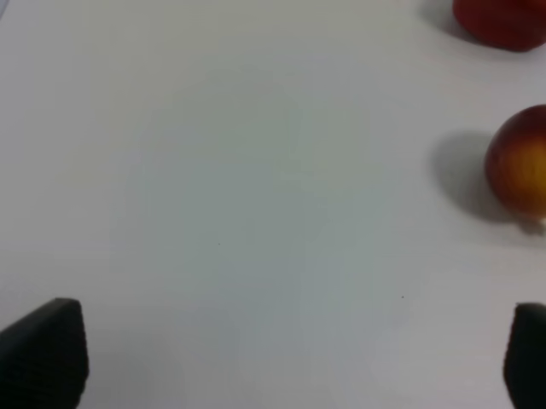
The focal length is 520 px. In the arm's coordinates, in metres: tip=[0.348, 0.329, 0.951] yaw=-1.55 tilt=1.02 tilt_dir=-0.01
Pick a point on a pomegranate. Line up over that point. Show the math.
Pomegranate: at (520, 166)
Spot straight below the gripper: below the image
Error right in the image ~ 0.170 m
Error up in the image ~ 0.178 m
Image right, in the arm's axes = (cos(yaw), sin(yaw)) = (cos(-1.55), sin(-1.55)) = (0.021, -1.000)
Image up, in the arm's axes = (-sin(yaw), cos(yaw)) = (1.000, 0.021)
Move = error right * image right + error up * image up = 0.170 * (0.021, -1.000) + 0.178 * (1.000, 0.021) = (0.182, -0.166) m
New position = tip + move = (0.348, 0.329) + (0.182, -0.166) = (0.530, 0.163) m
Distance to move = sqrt(0.182**2 + (-0.166)**2) = 0.246 m
Already lined up (within 0.02 m)? 0.246 >= 0.02, so no
